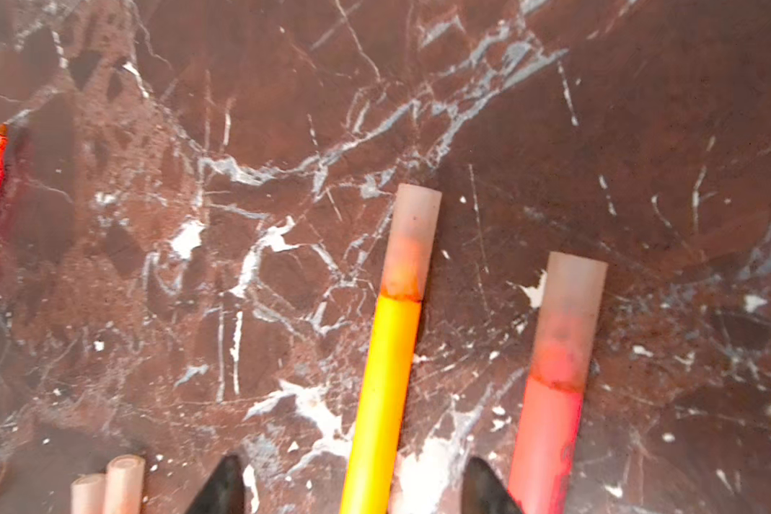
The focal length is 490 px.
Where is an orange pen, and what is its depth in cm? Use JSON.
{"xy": [553, 399], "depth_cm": 13.7}
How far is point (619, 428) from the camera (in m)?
0.140
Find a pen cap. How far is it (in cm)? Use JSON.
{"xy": [418, 201], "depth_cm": 16.5}
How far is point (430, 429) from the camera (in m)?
0.167
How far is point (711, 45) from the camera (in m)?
0.139
